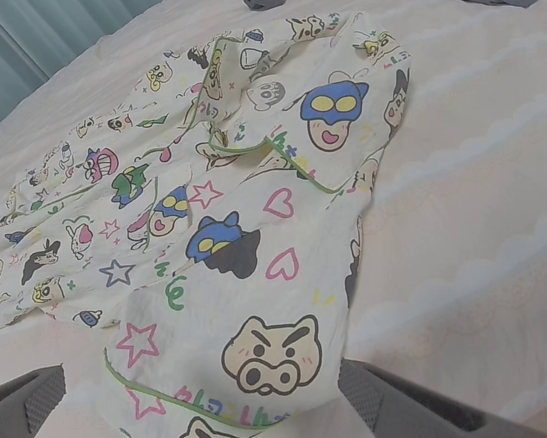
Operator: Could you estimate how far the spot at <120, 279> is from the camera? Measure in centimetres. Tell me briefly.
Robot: About 19.8 centimeters.
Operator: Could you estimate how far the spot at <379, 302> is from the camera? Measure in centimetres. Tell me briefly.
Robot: About 15.1 centimeters.
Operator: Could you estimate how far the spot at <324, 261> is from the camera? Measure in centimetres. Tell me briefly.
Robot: About 15.7 centimeters.
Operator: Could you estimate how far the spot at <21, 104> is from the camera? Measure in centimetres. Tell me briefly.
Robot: About 97.4 centimeters.
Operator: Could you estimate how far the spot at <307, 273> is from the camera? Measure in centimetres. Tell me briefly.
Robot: About 15.6 centimeters.
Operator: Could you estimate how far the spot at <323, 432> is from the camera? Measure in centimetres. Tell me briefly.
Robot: About 12.0 centimeters.
